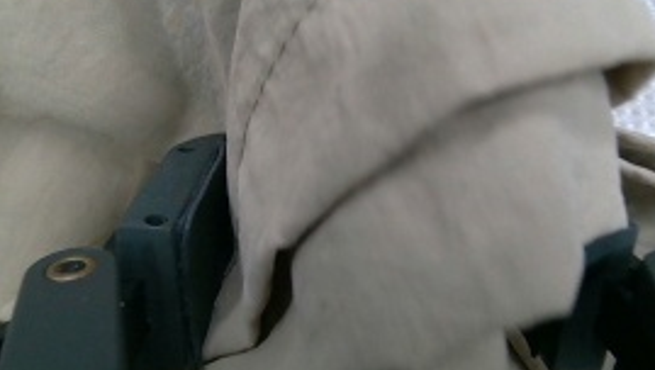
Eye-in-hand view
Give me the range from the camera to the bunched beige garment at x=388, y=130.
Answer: 6.1 cm
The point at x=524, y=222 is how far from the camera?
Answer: 5.8 cm
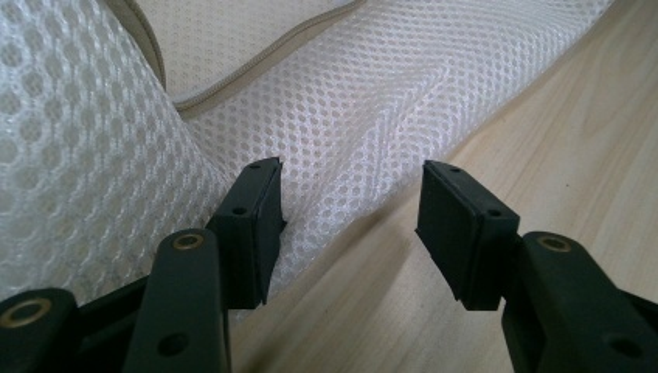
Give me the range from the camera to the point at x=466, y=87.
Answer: 13.0 cm
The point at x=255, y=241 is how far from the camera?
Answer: 6.7 cm
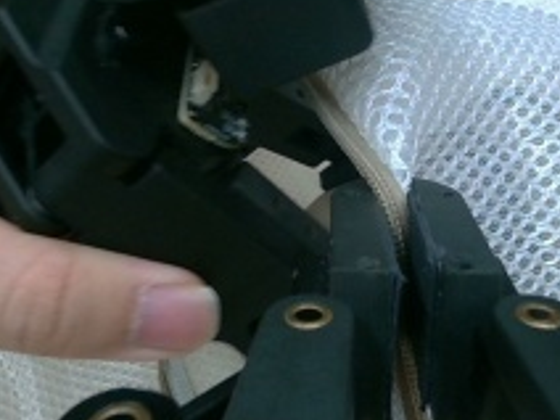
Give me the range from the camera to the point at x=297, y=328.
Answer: 8.4 cm
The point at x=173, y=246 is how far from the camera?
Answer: 9.2 cm
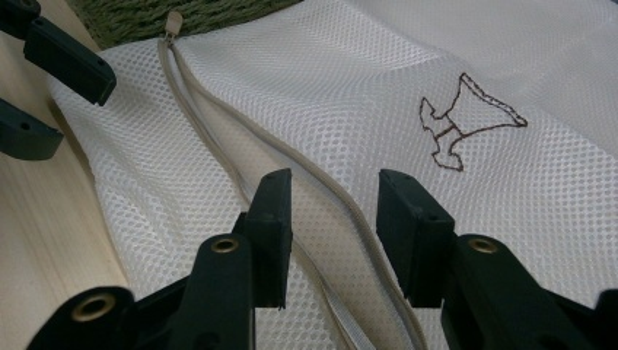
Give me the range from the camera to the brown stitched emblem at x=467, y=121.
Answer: 19.3 cm
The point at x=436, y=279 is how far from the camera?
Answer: 7.5 cm
